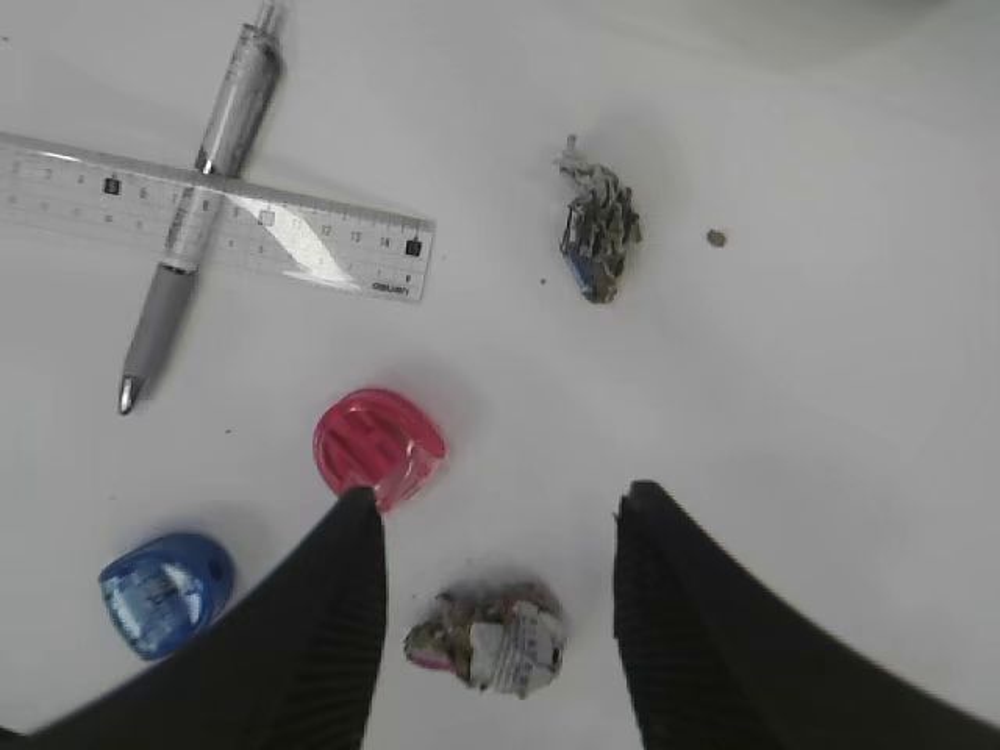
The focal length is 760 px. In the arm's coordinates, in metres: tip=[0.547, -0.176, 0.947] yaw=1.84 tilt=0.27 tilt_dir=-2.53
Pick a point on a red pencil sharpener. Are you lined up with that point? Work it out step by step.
Red pencil sharpener: pixel (377, 441)
Going straight down, the gripper lands at: (527, 345)
Error right in the picture: about -0.050 m
Error up in the picture: about -0.030 m
Picture right, in the arm's axes = (cos(yaw), sin(yaw)) = (cos(1.84), sin(1.84)) = (-0.266, 0.964)
Picture up, in the arm's axes = (-sin(yaw), cos(yaw)) = (-0.964, -0.266)
Move = error right * picture right + error up * picture up = -0.050 * (-0.266, 0.964) + (-0.030) * (-0.964, -0.266) = (0.042, -0.040) m
Target = tip + move = (0.547, -0.176) + (0.042, -0.040) = (0.589, -0.216) m
Distance to move = sqrt(0.042^2 + (-0.040)^2) = 0.058 m
Lined up (within 0.02 m)? 0.058 >= 0.02, so no
